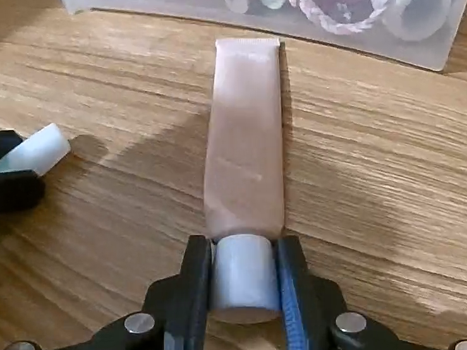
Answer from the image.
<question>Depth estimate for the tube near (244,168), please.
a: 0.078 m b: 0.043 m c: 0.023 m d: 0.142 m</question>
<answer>d: 0.142 m</answer>
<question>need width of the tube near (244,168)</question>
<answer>0.028 m</answer>
